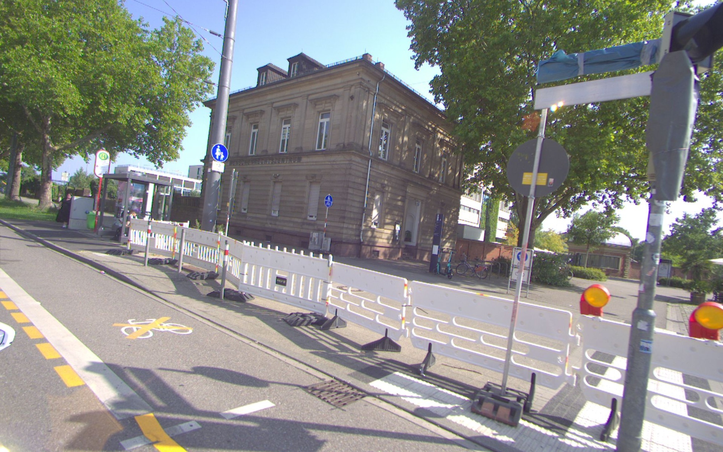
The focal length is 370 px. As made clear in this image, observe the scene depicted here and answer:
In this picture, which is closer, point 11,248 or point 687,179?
point 687,179

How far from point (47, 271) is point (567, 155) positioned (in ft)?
32.1

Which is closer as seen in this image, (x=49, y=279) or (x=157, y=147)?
(x=49, y=279)

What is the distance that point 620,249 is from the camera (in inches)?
1590

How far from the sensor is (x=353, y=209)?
19690mm

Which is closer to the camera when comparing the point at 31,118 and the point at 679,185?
the point at 679,185

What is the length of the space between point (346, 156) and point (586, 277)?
83.1ft

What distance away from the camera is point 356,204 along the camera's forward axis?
65.0 ft

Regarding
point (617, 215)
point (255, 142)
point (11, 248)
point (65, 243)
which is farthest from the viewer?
point (617, 215)

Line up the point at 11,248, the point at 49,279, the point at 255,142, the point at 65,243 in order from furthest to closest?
the point at 255,142
the point at 65,243
the point at 11,248
the point at 49,279

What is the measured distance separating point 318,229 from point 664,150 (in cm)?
1836

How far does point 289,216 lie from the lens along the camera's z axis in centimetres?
2212

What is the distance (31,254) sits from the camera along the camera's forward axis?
32.3 ft

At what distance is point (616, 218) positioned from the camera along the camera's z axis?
32778 mm

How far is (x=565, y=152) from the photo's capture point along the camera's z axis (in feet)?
12.2

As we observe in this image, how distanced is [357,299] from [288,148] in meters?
16.1

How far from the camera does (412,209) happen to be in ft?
83.2

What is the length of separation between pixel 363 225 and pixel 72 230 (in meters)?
13.6

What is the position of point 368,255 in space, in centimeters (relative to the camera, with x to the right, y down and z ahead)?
(32, 106, 2090)

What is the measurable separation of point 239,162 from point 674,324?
24785 mm

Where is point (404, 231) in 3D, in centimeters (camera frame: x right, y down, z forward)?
(261, -30, 2341)

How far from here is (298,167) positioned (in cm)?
2193

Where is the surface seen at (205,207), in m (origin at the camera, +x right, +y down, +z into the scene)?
(-12.28, -2.14, 28.83)
